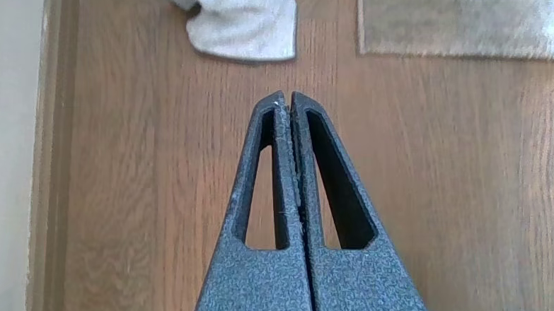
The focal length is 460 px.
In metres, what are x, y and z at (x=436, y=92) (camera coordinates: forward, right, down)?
(0.658, 0.222, -0.089)

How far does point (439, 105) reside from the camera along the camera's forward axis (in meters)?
0.658

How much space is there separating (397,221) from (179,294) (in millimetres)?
313

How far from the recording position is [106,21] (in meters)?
0.623

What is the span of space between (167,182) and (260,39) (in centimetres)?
23.2

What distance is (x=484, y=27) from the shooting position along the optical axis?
65.4cm

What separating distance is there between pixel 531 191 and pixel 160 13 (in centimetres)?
57.3

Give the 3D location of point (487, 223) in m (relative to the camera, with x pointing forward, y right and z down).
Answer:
(0.659, 0.289, 0.093)

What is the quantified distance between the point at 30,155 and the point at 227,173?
247 millimetres

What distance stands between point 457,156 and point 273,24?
31.4 centimetres

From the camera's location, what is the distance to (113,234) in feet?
2.027

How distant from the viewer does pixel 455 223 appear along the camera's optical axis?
0.657 meters

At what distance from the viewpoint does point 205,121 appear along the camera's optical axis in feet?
2.080

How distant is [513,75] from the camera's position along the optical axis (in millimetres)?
664

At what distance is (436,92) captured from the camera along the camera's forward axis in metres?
0.658

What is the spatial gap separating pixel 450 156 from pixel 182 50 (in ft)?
1.316

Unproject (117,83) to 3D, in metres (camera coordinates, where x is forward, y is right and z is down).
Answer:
(0.623, -0.221, -0.099)

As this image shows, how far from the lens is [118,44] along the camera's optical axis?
24.56 inches
